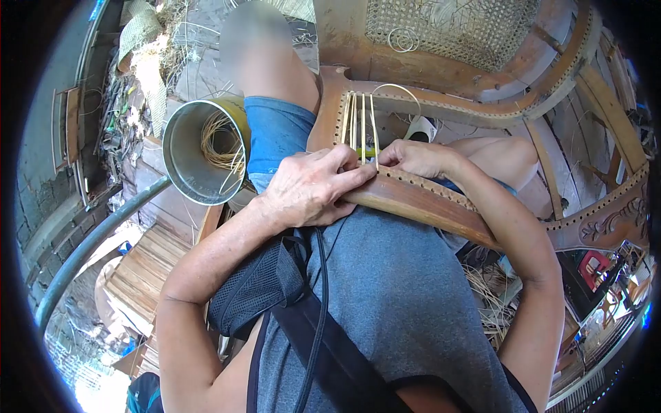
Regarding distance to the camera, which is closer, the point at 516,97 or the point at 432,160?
the point at 432,160

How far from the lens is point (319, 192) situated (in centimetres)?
22.8

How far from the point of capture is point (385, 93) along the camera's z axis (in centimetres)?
34.7

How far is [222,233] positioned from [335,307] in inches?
6.57

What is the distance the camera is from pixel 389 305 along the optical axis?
211 millimetres

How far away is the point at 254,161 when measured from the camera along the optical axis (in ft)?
1.207

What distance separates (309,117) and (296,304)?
26.9 centimetres

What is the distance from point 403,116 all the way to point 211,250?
73.9cm

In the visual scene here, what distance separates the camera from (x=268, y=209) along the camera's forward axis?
24.9 cm

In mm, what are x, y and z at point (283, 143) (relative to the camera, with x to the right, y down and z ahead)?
(-87, -99, 312)

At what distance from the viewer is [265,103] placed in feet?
0.897

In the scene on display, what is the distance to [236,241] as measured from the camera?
0.803 feet

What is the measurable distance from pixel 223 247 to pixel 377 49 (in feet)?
1.428

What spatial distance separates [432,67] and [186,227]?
1.321 metres

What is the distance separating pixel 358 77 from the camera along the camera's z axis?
0.398 meters

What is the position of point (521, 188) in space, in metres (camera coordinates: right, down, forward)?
(0.378, -0.039, 0.317)

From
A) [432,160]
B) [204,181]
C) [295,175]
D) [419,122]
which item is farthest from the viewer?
[419,122]

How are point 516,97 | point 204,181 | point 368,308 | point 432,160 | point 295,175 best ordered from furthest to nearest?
point 204,181
point 516,97
point 432,160
point 295,175
point 368,308

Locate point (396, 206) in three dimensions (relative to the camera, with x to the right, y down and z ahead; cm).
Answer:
(7.3, -0.1, 26.4)

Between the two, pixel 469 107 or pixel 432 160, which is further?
pixel 469 107

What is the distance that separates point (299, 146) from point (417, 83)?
1.017 ft

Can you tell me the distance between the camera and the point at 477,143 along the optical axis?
0.407 meters

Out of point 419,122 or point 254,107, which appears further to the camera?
point 419,122
